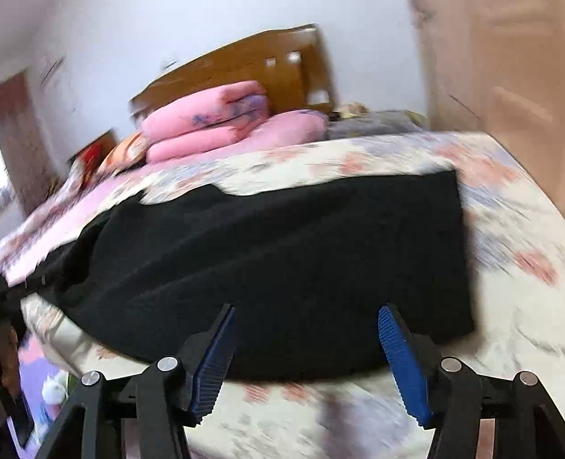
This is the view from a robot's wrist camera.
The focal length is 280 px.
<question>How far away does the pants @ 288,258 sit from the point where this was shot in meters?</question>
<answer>Approximately 0.227 m.</answer>
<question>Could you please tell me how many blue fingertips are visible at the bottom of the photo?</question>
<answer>There are two blue fingertips visible.</answer>
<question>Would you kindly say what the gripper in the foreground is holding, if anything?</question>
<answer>The gripper in the foreground is open and isn't holding anything.</answer>
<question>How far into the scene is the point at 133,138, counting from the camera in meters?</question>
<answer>Around 1.646 m.</answer>
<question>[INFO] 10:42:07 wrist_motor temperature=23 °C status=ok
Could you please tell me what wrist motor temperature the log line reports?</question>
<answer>The log line reports a wrist motor temperature of 23 °C.</answer>
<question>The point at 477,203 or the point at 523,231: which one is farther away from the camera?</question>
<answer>Looks like the point at 477,203.</answer>
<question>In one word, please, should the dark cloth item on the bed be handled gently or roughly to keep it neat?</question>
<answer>Gently</answer>
